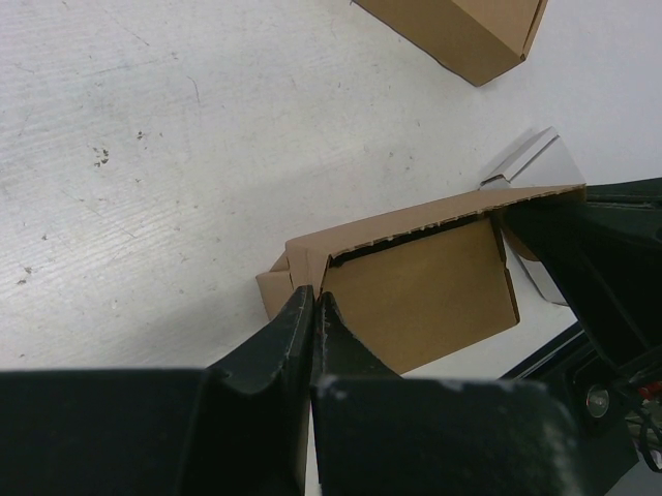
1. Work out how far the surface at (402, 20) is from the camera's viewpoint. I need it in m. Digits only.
0.309
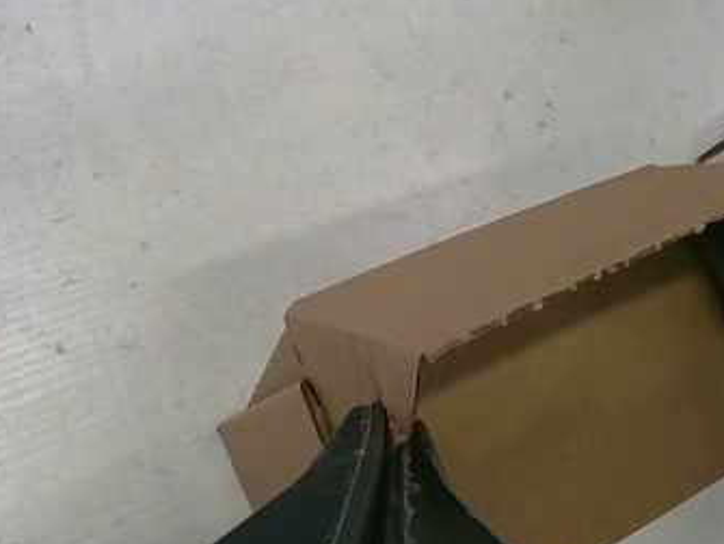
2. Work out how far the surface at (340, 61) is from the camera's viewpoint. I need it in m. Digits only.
0.303
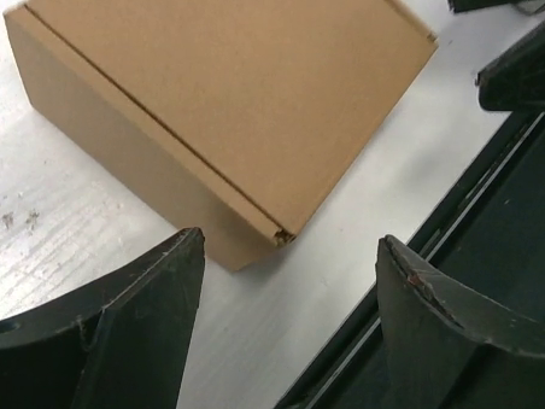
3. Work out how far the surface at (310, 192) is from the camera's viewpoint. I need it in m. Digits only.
0.145
